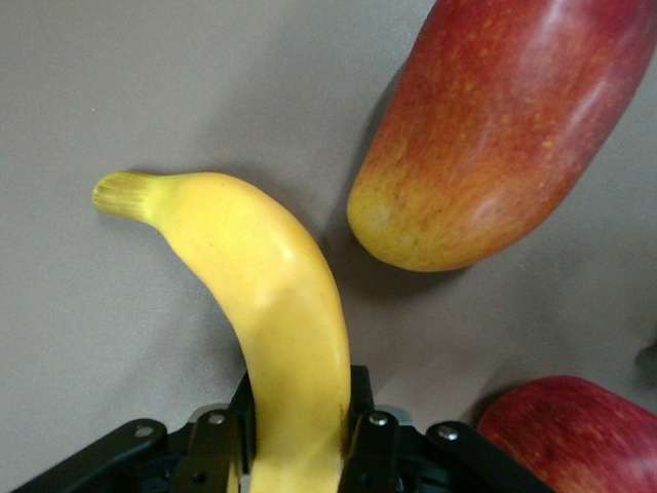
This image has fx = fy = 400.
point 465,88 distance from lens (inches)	4.1
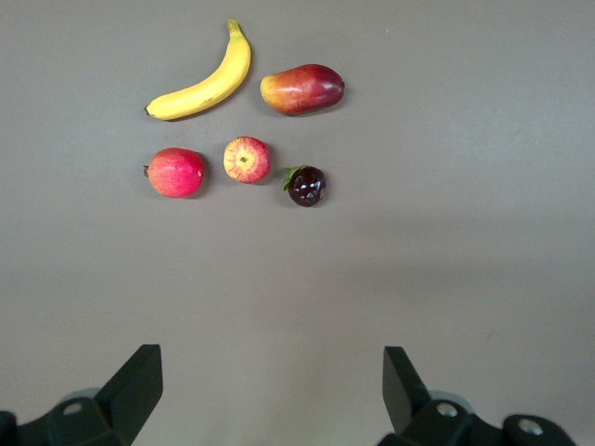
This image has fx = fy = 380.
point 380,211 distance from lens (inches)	24.1
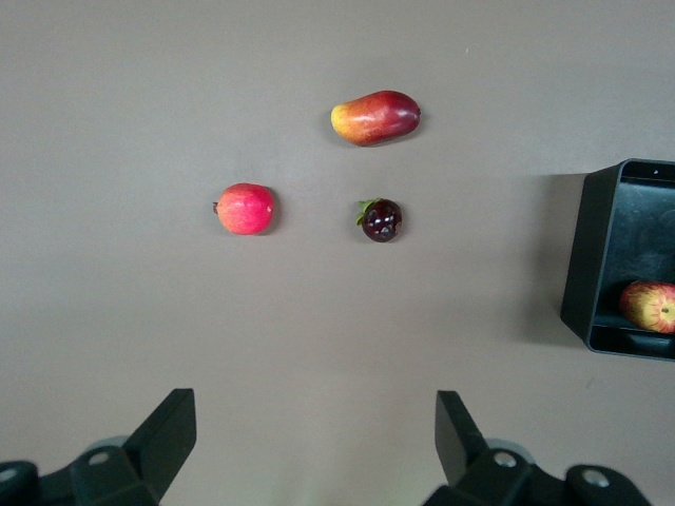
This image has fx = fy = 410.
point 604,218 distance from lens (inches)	19.8
